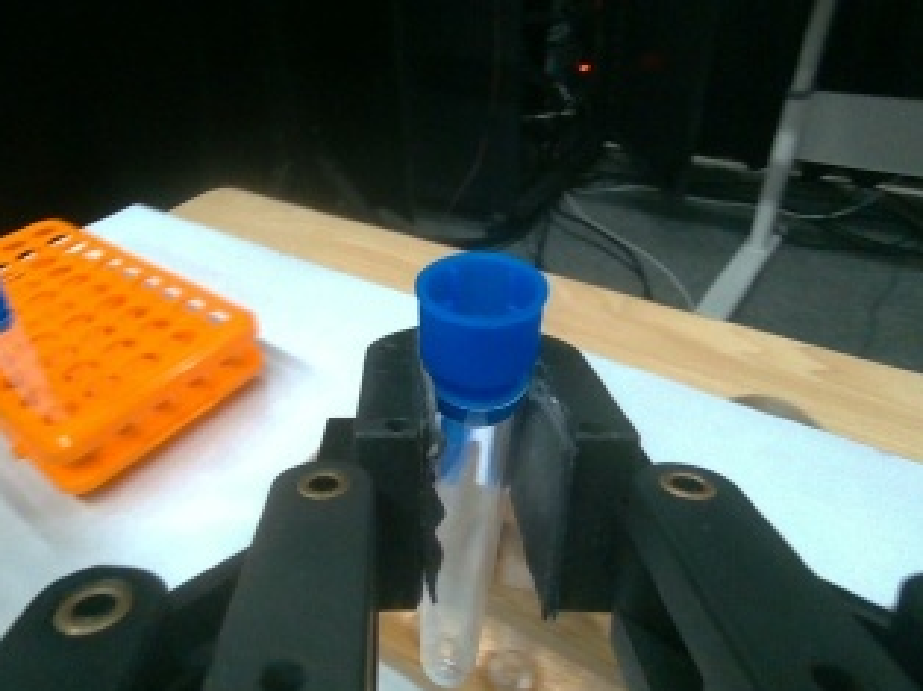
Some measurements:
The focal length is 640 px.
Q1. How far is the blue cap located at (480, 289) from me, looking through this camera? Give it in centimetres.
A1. Maybe 7.2 centimetres.

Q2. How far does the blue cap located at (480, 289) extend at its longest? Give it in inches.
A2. 0.7 inches, roughly.

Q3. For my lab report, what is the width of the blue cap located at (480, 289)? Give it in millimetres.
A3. 13 millimetres

